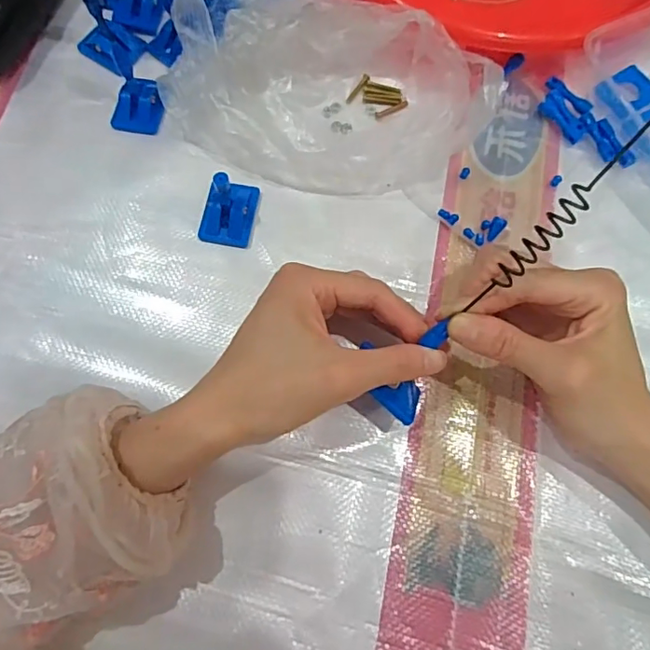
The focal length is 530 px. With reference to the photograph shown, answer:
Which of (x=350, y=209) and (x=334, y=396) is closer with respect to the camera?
(x=334, y=396)

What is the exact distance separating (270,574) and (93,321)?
0.184 meters

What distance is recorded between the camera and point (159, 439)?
257 millimetres

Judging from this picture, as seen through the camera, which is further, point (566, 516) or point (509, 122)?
point (509, 122)

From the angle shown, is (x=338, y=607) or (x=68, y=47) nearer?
(x=338, y=607)

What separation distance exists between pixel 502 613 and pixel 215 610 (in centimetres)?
15.2

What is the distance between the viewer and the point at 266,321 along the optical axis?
0.877 ft

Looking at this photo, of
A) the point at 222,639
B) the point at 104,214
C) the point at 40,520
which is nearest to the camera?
the point at 40,520

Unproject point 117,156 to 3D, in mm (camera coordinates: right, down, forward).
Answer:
(-152, -123, 364)

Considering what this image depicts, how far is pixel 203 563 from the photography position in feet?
0.981

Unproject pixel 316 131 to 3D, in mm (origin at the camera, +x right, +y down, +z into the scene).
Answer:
(-7, -141, 369)

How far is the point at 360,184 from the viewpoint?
358 mm

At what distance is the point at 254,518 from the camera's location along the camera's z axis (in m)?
0.307

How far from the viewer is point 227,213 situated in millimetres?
339

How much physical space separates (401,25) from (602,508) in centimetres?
32.6

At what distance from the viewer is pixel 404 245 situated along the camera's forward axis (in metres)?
0.352

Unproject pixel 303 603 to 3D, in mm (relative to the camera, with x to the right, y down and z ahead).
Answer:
(-13, 148, 297)

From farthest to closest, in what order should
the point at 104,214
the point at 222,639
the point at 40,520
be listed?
1. the point at 104,214
2. the point at 222,639
3. the point at 40,520

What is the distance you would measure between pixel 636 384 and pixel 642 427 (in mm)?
21

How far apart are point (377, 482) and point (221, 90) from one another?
260mm

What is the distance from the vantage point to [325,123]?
1.220 feet

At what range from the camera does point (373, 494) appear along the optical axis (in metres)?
0.314

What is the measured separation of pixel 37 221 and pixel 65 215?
19mm
